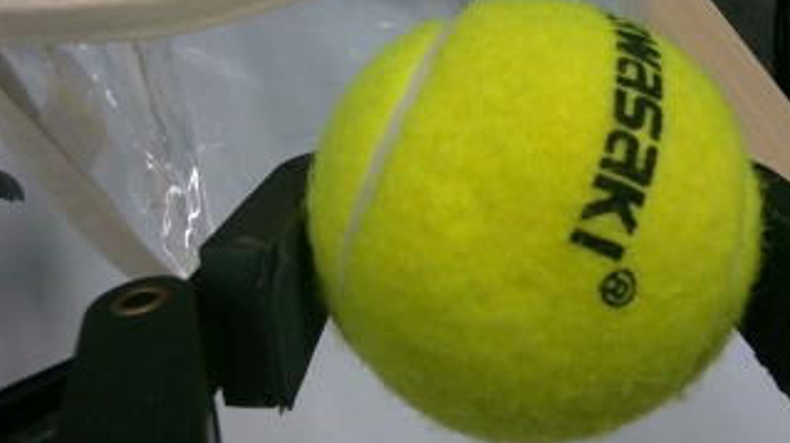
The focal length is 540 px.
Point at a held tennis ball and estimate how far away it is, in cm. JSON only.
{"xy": [538, 216], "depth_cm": 6.0}
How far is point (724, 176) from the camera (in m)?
0.07
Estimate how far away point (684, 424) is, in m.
0.28
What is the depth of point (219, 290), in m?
0.07
